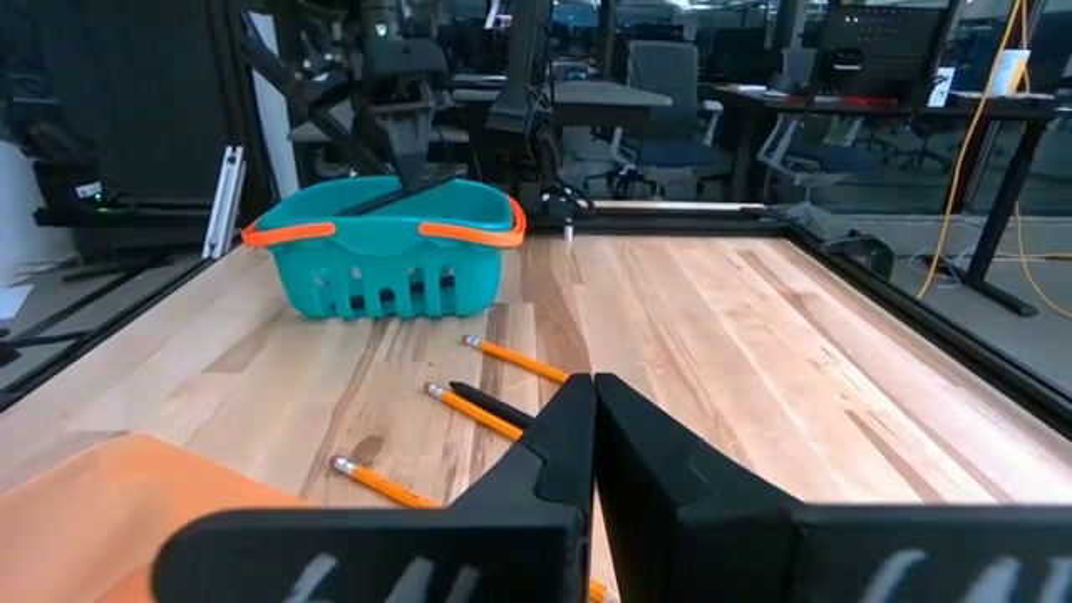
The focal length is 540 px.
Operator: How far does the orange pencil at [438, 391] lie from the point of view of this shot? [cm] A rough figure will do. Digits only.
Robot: 40
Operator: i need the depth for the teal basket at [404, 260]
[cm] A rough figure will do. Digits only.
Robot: 46
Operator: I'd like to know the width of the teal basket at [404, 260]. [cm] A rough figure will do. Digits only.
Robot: 21
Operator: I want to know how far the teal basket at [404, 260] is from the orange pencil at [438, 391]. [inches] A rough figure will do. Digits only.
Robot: 5
